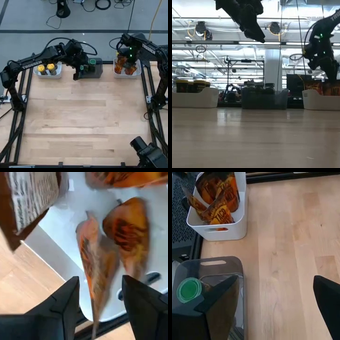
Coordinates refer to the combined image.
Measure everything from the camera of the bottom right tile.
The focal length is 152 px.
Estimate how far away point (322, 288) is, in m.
0.092
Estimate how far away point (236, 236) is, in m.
0.399
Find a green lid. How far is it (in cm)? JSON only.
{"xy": [189, 290], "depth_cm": 25.5}
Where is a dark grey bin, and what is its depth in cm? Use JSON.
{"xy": [213, 260], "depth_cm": 31.7}
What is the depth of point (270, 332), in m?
0.317
